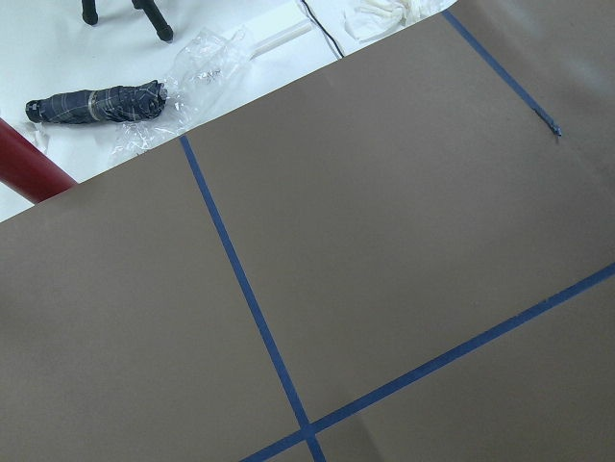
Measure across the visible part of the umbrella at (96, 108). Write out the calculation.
True size ≈ 4.9 cm
Edges: (94, 90), (98, 121)
Size in the image = √((98 - 94)² + (121 - 90)²) = 31 px
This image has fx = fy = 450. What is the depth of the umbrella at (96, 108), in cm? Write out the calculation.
Distance = focal length × true size / size in the image = 450 × 4.9 / 31 = 71.1 cm
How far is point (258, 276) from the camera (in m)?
0.50
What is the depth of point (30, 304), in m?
0.52
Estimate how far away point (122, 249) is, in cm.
53.7
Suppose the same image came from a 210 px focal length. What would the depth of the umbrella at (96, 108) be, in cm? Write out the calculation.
Distance = focal length × true size / size in the image = 210 × 4.9 / 31 = 33.2 cm
